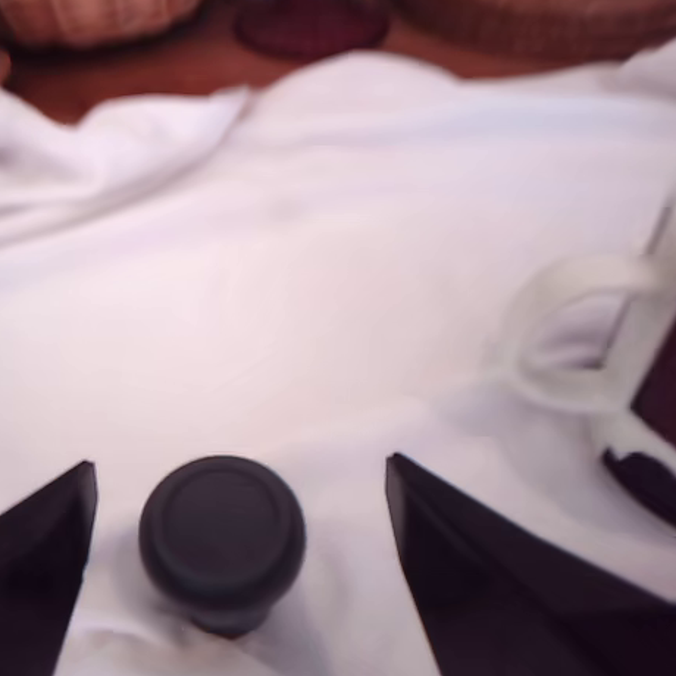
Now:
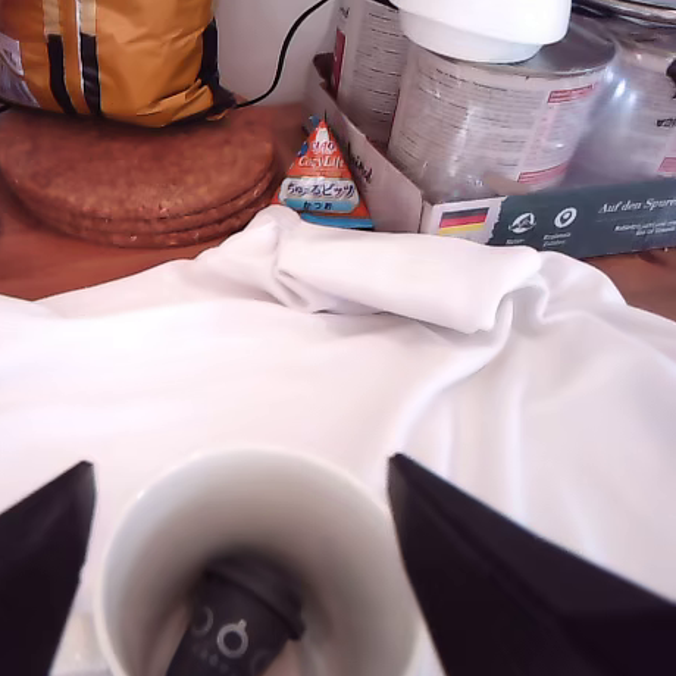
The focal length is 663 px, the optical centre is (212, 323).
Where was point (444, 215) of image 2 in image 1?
out of view
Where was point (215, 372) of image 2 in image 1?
[651, 167]
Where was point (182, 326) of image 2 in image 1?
[608, 123]
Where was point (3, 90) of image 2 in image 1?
out of view
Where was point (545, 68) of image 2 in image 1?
out of view
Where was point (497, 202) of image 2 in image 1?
out of view
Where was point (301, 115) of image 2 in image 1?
out of view
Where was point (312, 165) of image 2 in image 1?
out of view
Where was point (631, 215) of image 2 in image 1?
out of view
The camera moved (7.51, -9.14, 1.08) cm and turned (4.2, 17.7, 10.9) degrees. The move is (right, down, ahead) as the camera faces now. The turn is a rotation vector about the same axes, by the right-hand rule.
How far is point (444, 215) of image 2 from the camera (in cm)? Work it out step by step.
In image 1: out of view, so can't triangulate
Depth by eye ≈ 35.8 cm
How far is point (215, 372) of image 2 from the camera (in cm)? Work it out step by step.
In image 1: (651, 167)
Lens distortion: small
With the camera's turn undone = (651, 167) rotated by (-4.2, -17.7, -10.9) degrees = (370, 183)
Shift in y = 183 − 372 = -189 px
Pixels from centre = 183 − 323 = -140 px
Depth = (focal length × move down − pixels from centre × move ahead) / shift = (663 × (-9.14) − (-140) × 1.08) / (-189) = (-6059.82 − (-151.2)) / (-189) = -5908.62 / (-189) = 31.3 cm
